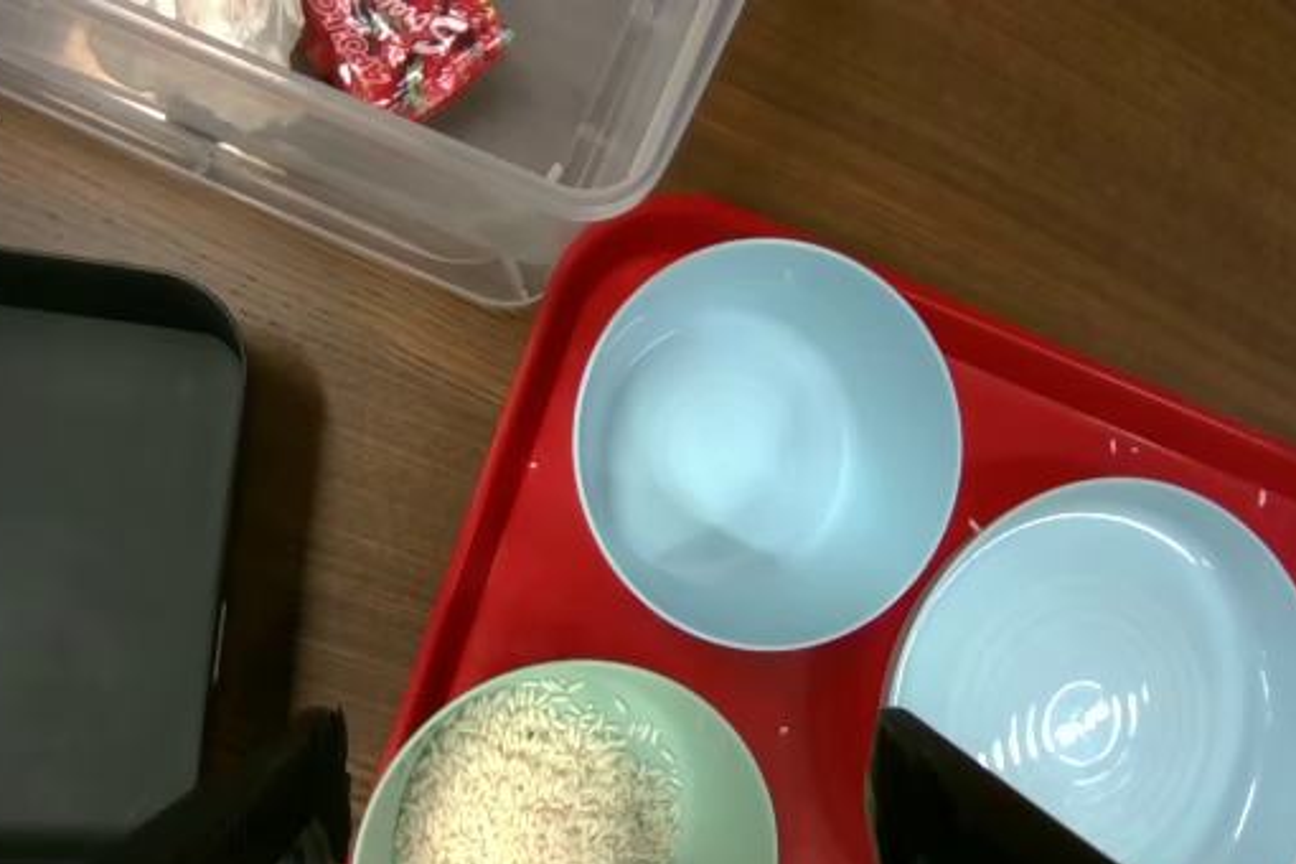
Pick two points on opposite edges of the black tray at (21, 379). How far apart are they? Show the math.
True span ≈ 17.6 cm
Opposite edges: (21, 255), (21, 862)
Span in pixels = 862 − 255 = 607 px
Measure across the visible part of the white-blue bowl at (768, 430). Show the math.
True span ≈ 12.0 cm
Opposite edges: (767, 240), (767, 649)
Span in pixels = 649 − 240 = 409 px
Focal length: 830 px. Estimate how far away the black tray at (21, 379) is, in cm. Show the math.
Depth = focal length × true span / span in pixels = 830 × 17.6 / 607 = 24.1 cm
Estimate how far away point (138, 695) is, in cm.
24.8
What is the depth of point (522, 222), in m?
0.26
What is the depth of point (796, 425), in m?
0.29
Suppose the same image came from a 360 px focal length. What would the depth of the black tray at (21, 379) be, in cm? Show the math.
Depth = focal length × true span / span in pixels = 360 × 17.6 / 607 = 10.4 cm
